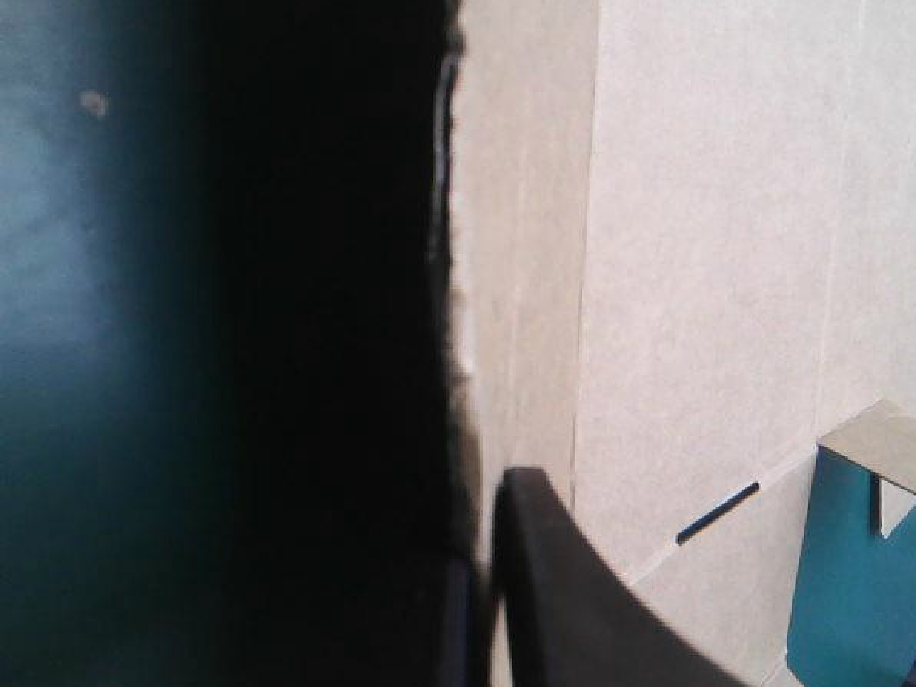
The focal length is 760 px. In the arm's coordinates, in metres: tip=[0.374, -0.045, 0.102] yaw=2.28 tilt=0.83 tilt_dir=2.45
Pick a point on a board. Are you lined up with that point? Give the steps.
Board: pixel (736, 269)
Where the gripper would land if it went straight down: (382, 477)
Offset right in the image ≈ 0.130 m
Offset up in the image ≈ 0.021 m
Image right, in the arm's axes = (cos(yaw), sin(yaw)) = (cos(2.28), sin(2.28)) = (-0.651, 0.759)
Image up, in the arm's axes = (-sin(yaw), cos(yaw)) = (-0.759, -0.651)
Move = offset right × image right + offset up × image up = 0.130 × (-0.651, 0.759) + 0.021 × (-0.759, -0.651) = (-0.101, 0.085) m
Goal = tip + move = (0.374, -0.045) + (-0.101, 0.085) = (0.273, 0.040) m
Length of the move = √((-0.101)² + 0.085²) = 0.132 m
Lined up (within 0.02 m)? 0.132 ≥ 0.02, so no
